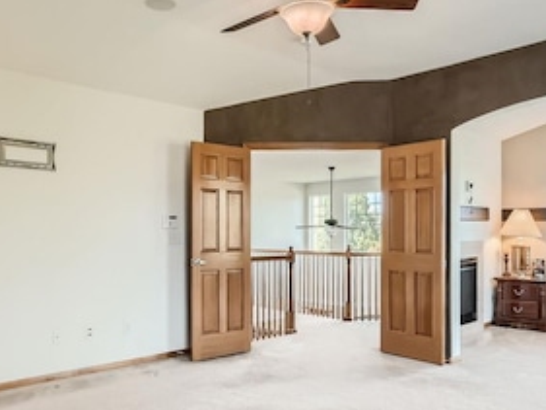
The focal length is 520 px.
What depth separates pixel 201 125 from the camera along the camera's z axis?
5723mm

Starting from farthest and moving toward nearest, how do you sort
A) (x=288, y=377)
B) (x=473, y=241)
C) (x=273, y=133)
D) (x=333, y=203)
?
(x=333, y=203), (x=473, y=241), (x=273, y=133), (x=288, y=377)

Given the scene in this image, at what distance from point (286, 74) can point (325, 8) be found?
218 cm

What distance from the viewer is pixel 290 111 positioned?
5469 millimetres

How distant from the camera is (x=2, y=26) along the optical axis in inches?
140

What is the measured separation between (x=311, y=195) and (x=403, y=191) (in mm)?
6349

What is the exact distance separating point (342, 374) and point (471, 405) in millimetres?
1184

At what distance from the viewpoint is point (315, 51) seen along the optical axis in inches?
170

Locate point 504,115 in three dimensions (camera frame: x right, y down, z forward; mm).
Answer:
(2141, -809, 4956)

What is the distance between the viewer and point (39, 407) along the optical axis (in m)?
3.74

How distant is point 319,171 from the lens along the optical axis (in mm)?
10114

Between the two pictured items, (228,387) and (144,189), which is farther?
(144,189)

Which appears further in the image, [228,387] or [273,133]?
[273,133]

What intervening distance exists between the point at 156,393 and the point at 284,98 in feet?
10.3

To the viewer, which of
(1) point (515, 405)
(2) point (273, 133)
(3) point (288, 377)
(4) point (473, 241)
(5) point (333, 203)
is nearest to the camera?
(1) point (515, 405)

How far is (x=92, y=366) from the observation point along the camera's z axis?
15.3 feet

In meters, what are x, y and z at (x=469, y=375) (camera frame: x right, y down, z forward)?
(1.73, 1.53, 4.57)

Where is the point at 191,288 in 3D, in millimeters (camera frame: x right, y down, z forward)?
(-844, 875, 5277)

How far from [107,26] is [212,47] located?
0.83 metres

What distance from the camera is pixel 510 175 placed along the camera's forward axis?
7.37 meters

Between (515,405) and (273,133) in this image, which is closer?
(515,405)

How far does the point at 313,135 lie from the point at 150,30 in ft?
7.09

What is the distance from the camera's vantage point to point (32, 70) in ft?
14.3
